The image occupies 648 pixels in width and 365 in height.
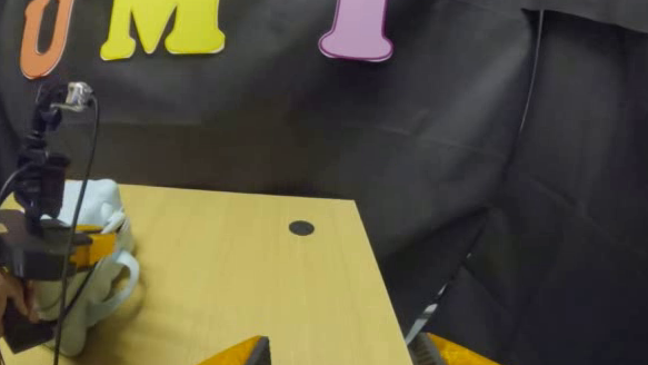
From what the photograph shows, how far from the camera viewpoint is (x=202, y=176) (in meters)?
0.92

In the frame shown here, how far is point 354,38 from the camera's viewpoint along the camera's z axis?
2.546 feet

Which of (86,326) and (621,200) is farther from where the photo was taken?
(621,200)

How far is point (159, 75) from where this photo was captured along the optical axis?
0.79m

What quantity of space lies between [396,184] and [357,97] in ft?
0.94

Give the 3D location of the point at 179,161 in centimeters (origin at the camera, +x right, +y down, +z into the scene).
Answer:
(-37.1, -6.9, 89.2)

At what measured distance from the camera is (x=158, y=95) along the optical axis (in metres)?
0.81

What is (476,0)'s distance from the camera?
0.76 metres

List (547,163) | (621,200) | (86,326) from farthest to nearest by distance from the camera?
(547,163)
(621,200)
(86,326)

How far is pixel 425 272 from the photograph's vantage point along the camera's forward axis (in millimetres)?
1128

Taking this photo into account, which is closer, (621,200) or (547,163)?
(621,200)

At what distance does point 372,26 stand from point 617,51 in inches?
22.91

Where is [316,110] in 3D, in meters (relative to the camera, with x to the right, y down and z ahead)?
(-0.018, -0.196, 0.858)

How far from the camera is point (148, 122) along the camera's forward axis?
2.747ft

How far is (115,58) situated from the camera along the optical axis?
75.0 centimetres

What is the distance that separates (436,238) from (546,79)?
62.9 centimetres

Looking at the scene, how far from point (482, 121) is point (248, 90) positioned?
604 millimetres
